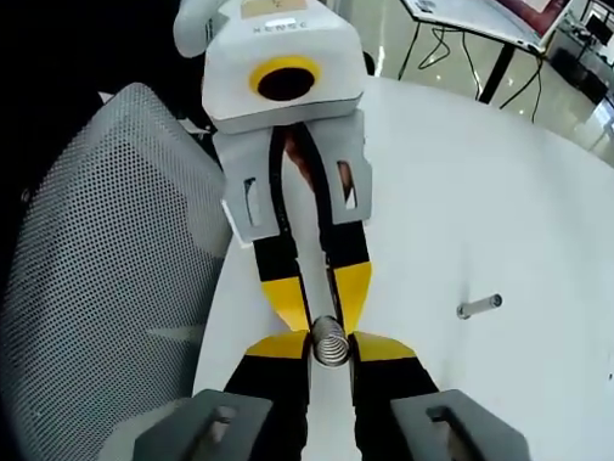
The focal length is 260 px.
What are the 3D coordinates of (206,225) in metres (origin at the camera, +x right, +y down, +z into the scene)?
(-0.105, -0.005, 0.255)

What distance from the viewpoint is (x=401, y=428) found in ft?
0.155

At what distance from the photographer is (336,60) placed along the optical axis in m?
0.081

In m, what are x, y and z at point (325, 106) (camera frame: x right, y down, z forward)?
(0.008, -0.057, 0.109)

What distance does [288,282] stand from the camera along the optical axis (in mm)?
136

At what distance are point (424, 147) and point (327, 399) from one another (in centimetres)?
32.8

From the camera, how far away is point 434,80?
79.6 cm

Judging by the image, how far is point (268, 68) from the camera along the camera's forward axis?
0.263 ft

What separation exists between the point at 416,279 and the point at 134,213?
10.46 inches

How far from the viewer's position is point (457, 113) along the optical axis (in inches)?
13.79

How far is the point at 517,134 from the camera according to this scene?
331mm

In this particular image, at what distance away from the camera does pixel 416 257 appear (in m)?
0.250

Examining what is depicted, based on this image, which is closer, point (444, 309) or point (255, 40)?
point (255, 40)

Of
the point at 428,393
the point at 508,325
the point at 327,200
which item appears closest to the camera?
the point at 428,393

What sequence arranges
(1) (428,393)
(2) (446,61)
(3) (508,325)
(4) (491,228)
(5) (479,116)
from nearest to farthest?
(1) (428,393) → (3) (508,325) → (4) (491,228) → (5) (479,116) → (2) (446,61)

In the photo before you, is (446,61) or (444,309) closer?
(444,309)

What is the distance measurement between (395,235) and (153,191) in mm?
239

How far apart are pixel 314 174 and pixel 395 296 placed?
0.155m

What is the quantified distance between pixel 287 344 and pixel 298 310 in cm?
4.0

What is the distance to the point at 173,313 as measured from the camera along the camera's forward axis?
0.717 ft

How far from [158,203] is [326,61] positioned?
184 mm

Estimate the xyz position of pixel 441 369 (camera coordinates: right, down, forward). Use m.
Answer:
(0.126, 0.132, 0.194)

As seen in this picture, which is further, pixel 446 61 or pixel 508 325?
pixel 446 61
